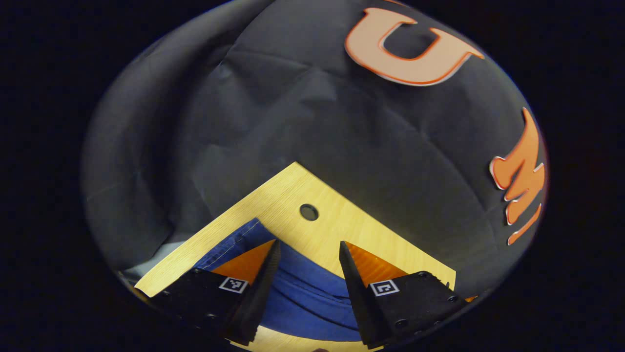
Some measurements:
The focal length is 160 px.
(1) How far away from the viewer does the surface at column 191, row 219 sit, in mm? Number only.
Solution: 618
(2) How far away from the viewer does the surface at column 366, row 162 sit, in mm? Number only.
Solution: 408
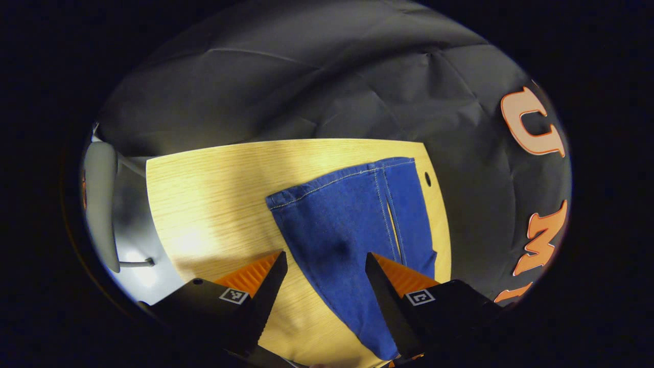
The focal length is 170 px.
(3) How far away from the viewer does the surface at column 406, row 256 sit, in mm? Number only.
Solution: 294
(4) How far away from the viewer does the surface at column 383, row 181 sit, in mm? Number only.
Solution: 292
